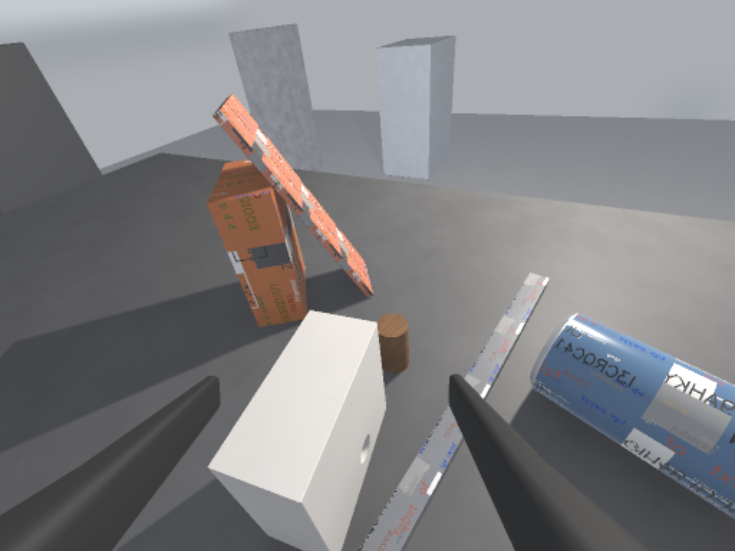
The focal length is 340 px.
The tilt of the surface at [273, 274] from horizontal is 90°.
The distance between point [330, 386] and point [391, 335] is 0.098 m.
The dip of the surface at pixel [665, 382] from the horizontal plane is 16°.
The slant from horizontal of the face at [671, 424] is 51°.
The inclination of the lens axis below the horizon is 38°.
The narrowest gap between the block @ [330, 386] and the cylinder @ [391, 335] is 0.032 m.
